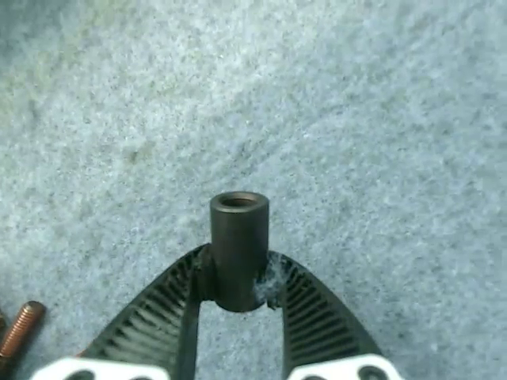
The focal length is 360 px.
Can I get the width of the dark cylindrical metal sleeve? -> Looks like 1.7 centimeters.
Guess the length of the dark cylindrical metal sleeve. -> Best guess, 3.8 centimeters.
